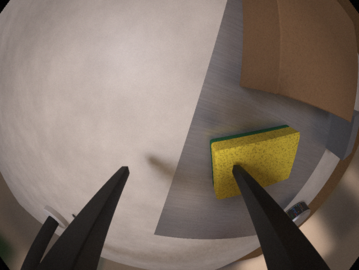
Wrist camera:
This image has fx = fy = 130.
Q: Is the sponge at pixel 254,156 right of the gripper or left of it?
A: Right, judging by the image.
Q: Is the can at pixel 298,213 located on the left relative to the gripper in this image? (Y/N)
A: N
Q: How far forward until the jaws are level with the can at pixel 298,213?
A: Something like 0.3 inches.
